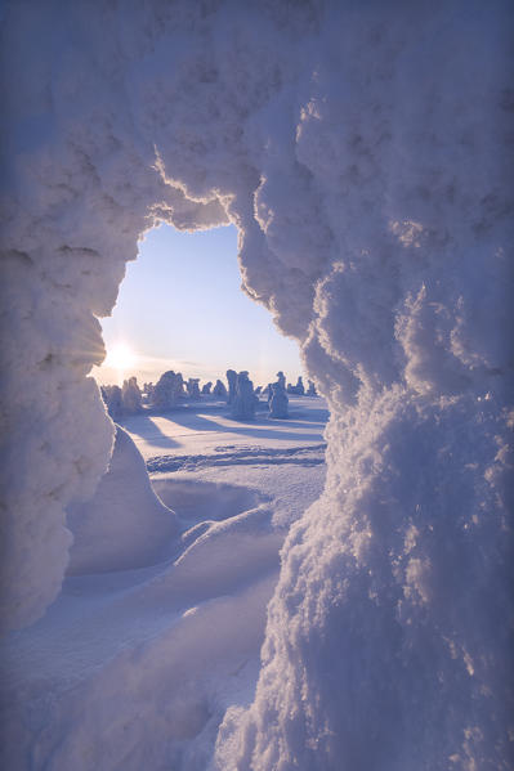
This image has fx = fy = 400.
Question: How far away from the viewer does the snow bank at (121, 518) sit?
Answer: 406 cm.

